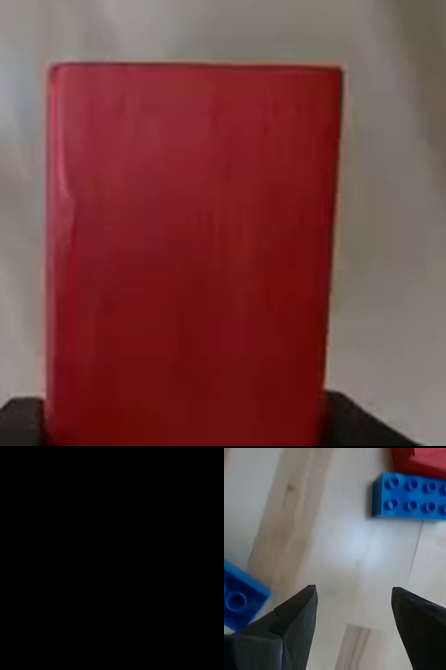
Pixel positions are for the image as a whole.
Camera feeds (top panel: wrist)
Tell me how far into the scene the long red block near (191, 335) sits, measured from the camera. Use centimetres.
=> 9.4
From the camera, how far is pixel (131, 44)? Use centimetres.
=> 14.9
How much distance lies between pixel (143, 335) and the long red block near (191, 335), point to point? Use centimetres.
=> 0.5
Estimate, in the real 3D scene, the distance from pixel (183, 9) to pixel (267, 44). Use centimetres.
=> 1.5
How far apart, point to point, are pixel (254, 145) and pixel (77, 333)? Use centimetres.
=> 2.7
Tell me the distance from the viewpoint to pixel (143, 335). Use centimetres.
=> 9.4
What distance separates pixel (199, 153) from pixel (131, 44)? Use centimetres.
=> 6.3
